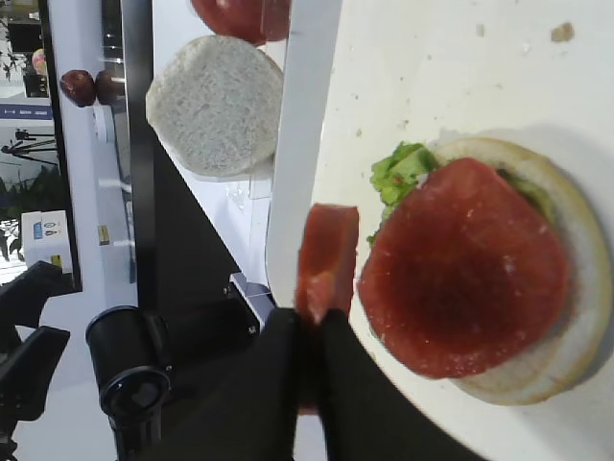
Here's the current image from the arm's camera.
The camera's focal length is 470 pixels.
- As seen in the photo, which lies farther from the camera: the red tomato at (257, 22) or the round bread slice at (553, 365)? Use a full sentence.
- Between the red tomato at (257, 22) and the round bread slice at (553, 365), the more distant from the lens is the red tomato.
